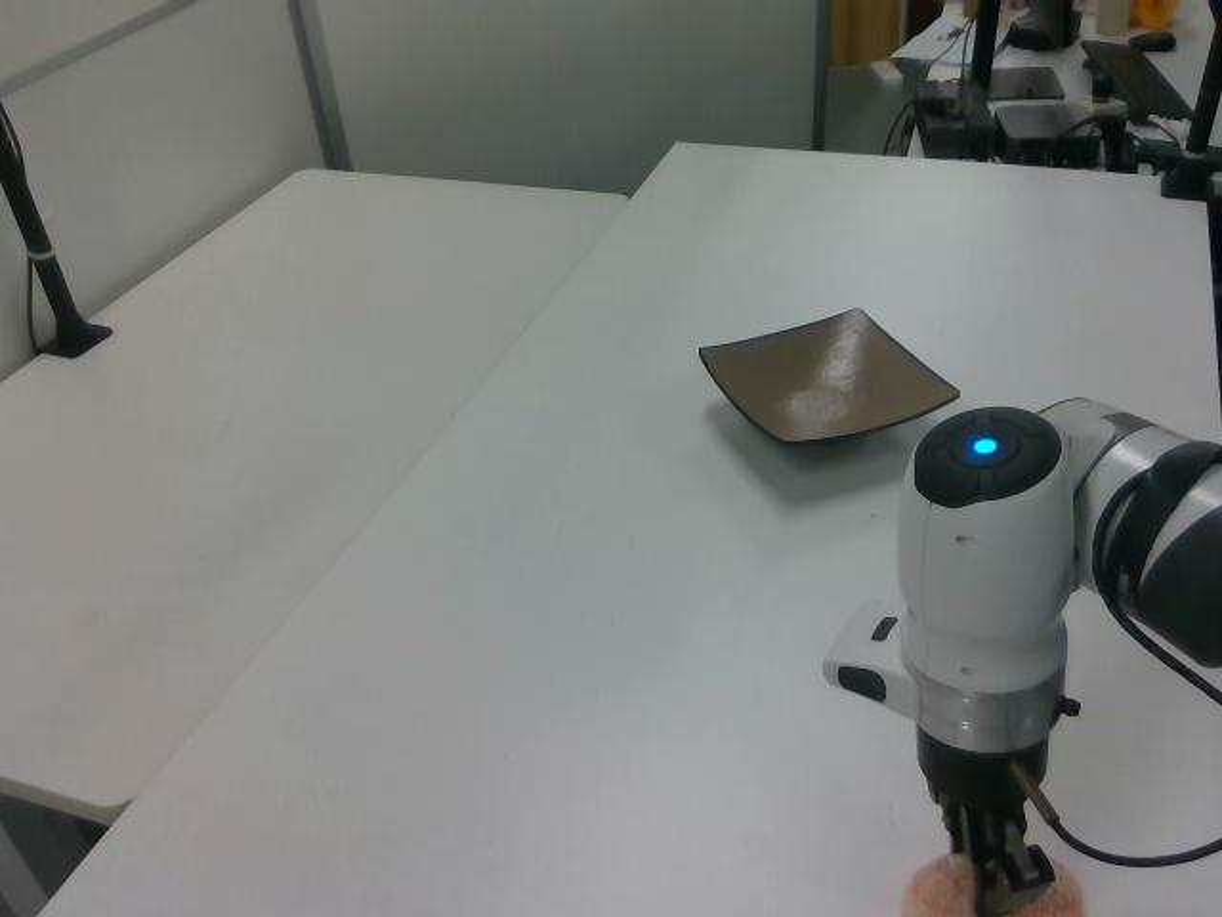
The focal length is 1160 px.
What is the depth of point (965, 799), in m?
0.671
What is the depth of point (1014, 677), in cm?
60.2
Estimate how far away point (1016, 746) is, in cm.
63.0
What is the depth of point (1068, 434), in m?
0.583
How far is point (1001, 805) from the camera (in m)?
0.668
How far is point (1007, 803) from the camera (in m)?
0.667
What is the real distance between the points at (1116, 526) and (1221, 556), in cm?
5.4
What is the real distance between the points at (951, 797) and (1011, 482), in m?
0.225
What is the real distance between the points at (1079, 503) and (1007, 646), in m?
0.084
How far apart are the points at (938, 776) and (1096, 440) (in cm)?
21.7
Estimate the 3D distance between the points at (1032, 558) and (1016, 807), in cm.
19.2
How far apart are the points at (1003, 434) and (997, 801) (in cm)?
23.0
